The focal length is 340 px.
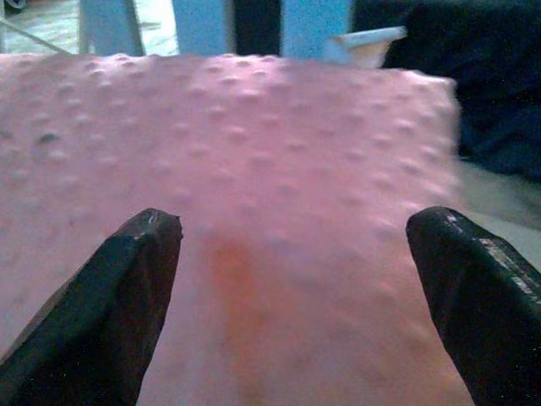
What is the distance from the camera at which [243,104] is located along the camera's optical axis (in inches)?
6.54

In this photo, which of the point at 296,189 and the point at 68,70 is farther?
the point at 68,70

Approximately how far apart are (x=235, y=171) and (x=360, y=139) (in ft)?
0.19

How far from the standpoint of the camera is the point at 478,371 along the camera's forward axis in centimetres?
7.0

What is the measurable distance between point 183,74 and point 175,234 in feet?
0.40

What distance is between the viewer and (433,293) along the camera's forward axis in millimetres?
86

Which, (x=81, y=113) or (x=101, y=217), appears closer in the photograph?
(x=101, y=217)

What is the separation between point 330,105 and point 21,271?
14.3 cm

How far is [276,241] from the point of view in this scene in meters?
0.12

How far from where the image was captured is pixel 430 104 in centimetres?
16.9

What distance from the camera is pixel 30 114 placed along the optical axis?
0.17m

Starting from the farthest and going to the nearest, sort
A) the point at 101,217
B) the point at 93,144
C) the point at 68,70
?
the point at 68,70 → the point at 93,144 → the point at 101,217

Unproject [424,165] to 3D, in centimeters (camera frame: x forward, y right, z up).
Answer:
(14.3, 6.5, 1.5)

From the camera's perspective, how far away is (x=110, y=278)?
63 millimetres

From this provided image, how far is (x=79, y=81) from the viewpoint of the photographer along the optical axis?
0.614 ft

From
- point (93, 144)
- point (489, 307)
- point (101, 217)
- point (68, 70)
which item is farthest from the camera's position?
point (68, 70)

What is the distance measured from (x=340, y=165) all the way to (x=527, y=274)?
3.34 inches

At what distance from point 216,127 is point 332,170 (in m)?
0.06

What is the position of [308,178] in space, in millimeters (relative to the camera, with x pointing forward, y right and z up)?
(136, 15, 8)

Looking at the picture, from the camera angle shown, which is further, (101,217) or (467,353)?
(101,217)

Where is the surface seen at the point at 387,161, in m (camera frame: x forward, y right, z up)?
(0.144, 0.049, 0.016)

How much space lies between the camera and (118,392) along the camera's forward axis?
64 mm

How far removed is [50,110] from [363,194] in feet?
0.52
